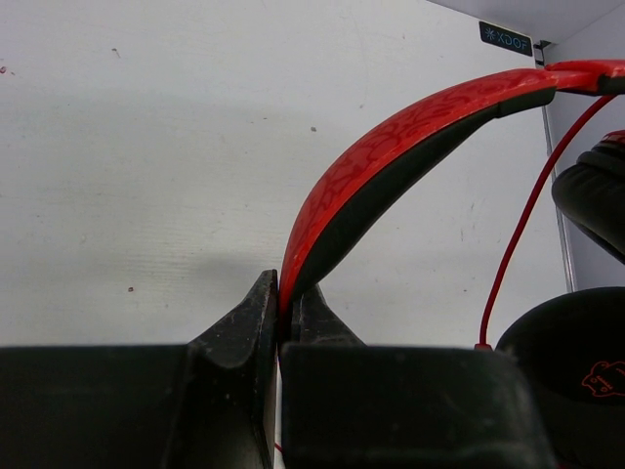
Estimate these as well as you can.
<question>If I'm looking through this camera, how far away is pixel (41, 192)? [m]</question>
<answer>I'd say 0.315 meters.</answer>
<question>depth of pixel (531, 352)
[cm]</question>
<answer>Looks like 16.2 centimeters.</answer>
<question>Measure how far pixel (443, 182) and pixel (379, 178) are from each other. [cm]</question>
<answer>approx 41.8 centimeters</answer>
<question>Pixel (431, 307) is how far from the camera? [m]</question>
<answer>0.448 meters or so.</answer>
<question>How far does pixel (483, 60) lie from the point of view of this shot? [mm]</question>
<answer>Roughly 549 millimeters from the viewpoint.</answer>
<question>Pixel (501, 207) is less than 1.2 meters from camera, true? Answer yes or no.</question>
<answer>Yes.</answer>
